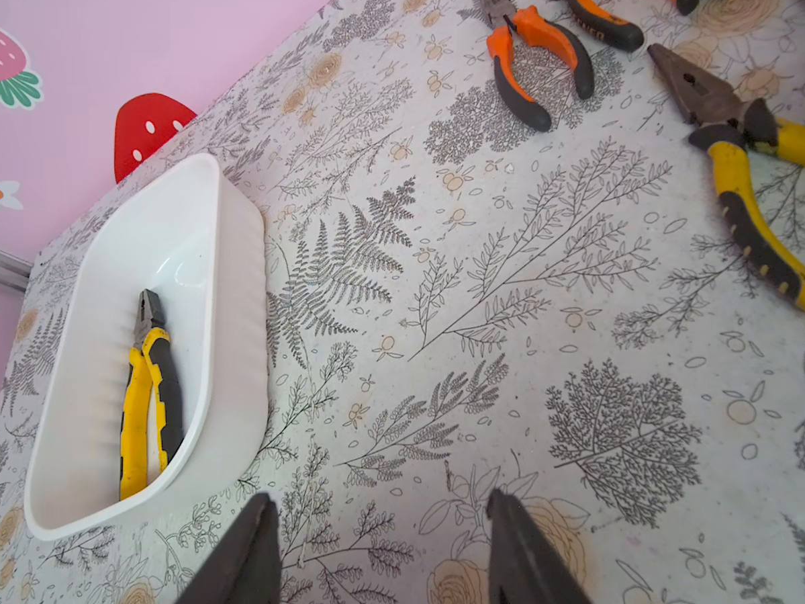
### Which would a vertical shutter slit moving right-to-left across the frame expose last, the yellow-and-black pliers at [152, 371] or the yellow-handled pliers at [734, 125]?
The yellow-and-black pliers

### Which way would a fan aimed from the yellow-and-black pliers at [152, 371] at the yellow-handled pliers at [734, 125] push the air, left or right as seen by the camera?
Right

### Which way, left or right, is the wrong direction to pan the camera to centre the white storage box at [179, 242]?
Right

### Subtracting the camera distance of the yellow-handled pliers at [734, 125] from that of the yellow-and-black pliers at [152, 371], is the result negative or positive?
Positive

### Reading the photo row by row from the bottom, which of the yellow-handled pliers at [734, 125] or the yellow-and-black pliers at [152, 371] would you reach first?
The yellow-and-black pliers

